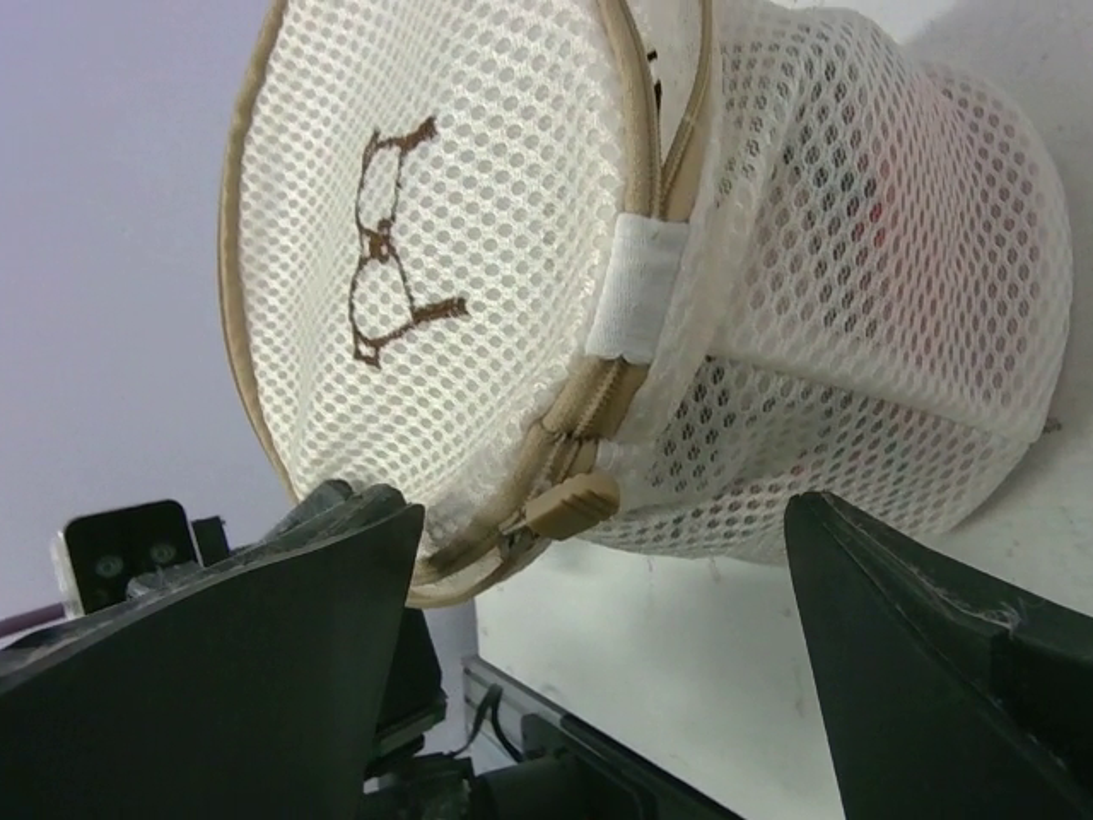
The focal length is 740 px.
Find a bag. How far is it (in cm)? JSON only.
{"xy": [648, 257], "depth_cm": 11.4}
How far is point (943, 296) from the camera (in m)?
0.151
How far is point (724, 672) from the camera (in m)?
0.339
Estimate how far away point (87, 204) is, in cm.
66.1
